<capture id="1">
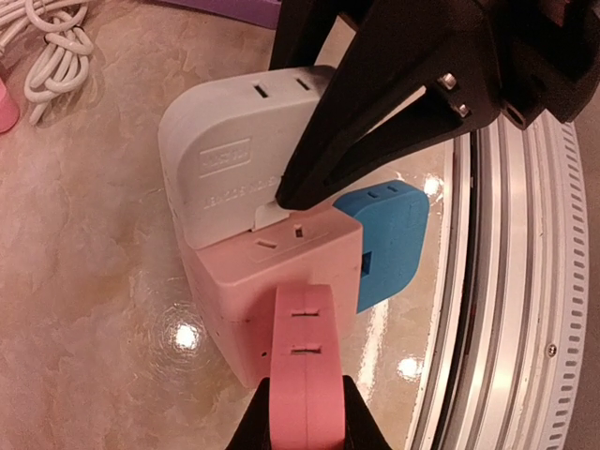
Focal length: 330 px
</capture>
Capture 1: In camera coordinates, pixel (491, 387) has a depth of 0.189 m.
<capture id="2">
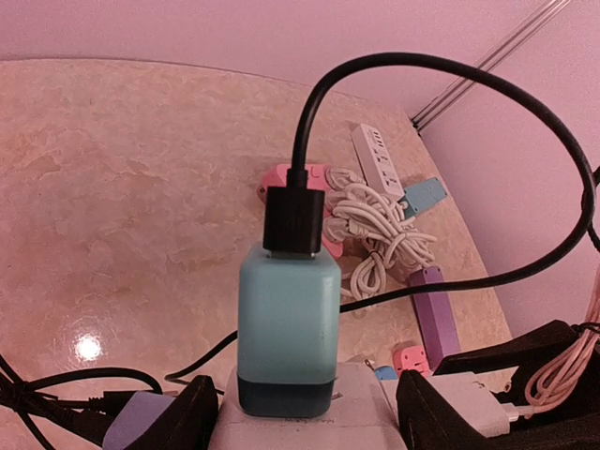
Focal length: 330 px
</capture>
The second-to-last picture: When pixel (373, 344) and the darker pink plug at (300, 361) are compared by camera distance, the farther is pixel (373, 344).
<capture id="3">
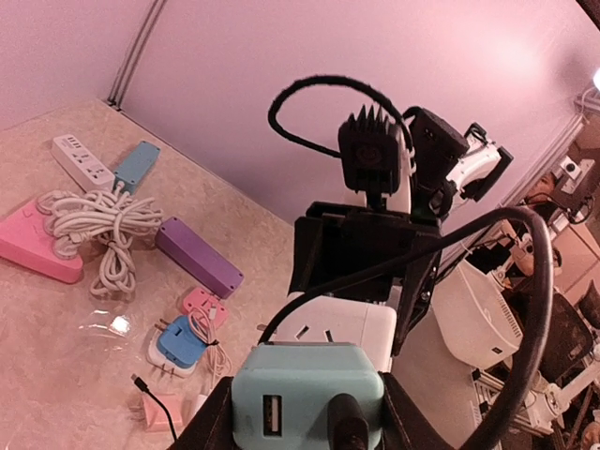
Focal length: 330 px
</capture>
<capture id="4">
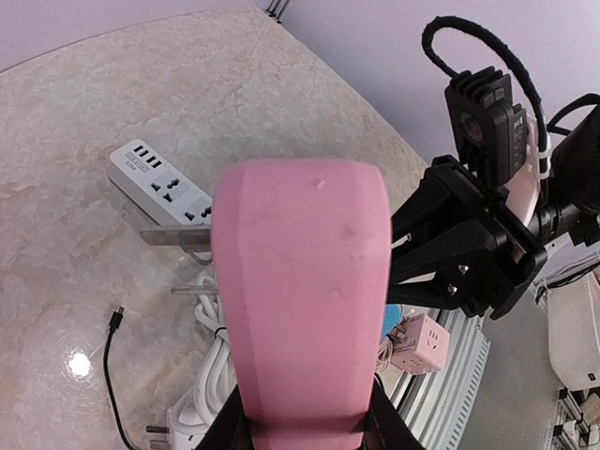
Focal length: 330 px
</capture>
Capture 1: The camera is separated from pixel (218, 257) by 0.102 m.
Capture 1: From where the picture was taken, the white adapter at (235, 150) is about 0.078 m away.
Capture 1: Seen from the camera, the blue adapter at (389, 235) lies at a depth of 0.148 m.
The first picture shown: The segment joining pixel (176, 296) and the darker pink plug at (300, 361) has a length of 0.135 m.
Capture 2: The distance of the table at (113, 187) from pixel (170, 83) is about 0.201 m.
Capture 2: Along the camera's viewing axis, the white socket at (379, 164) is 0.542 m out.
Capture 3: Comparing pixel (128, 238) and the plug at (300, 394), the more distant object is pixel (128, 238).
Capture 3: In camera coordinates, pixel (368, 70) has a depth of 0.679 m.
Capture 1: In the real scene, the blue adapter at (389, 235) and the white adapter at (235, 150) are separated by 0.092 m, point to point.
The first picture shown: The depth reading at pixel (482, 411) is 0.184 m.
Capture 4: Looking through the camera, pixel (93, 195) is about 0.317 m away.
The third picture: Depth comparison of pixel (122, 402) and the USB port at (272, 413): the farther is pixel (122, 402).
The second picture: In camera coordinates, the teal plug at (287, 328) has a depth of 0.083 m.
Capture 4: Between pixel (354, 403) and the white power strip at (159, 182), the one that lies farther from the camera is the white power strip at (159, 182).
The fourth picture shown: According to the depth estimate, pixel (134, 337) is 0.279 m from the camera.
